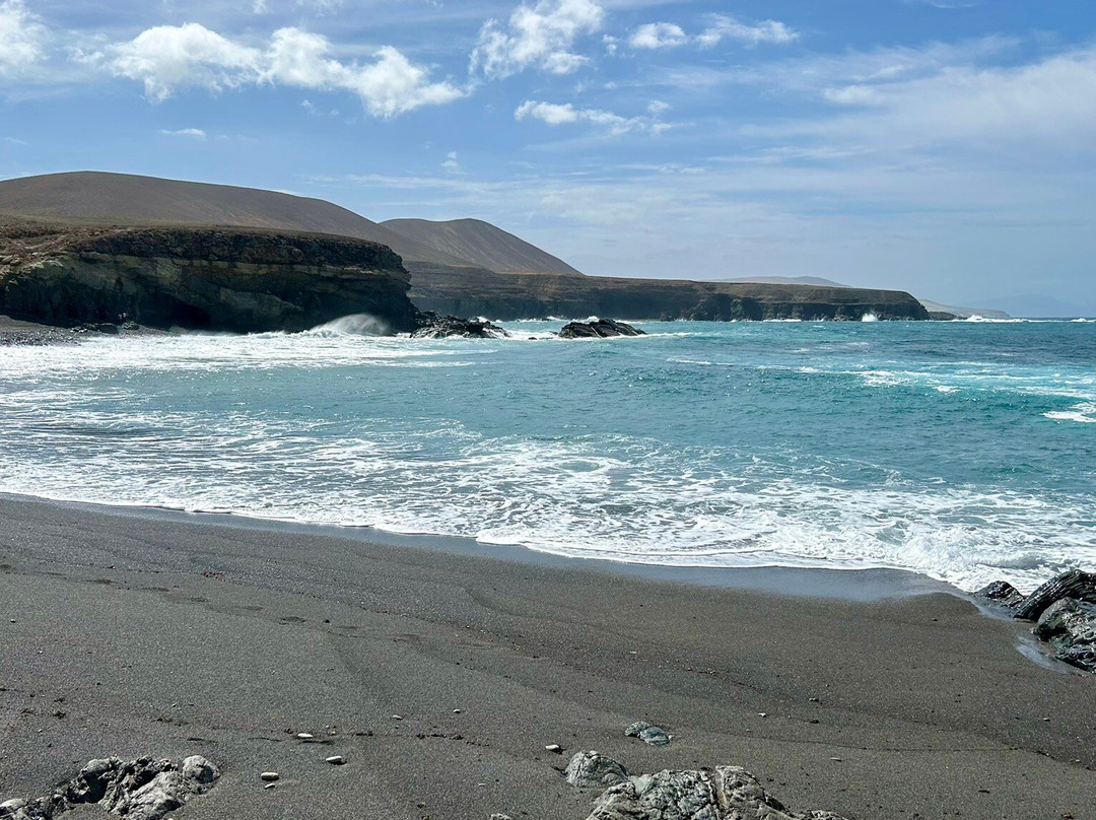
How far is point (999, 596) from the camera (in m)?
6.340
